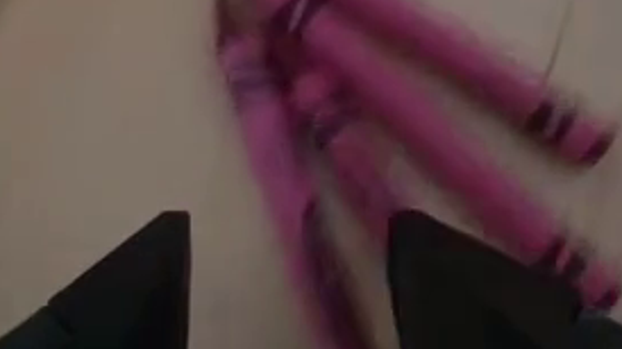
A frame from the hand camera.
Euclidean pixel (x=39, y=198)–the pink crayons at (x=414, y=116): 2.6 in
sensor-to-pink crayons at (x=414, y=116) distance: 5.1 in
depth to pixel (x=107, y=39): 5.1 in
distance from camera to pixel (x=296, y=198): 4.9 in
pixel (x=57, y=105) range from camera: 5.0 in
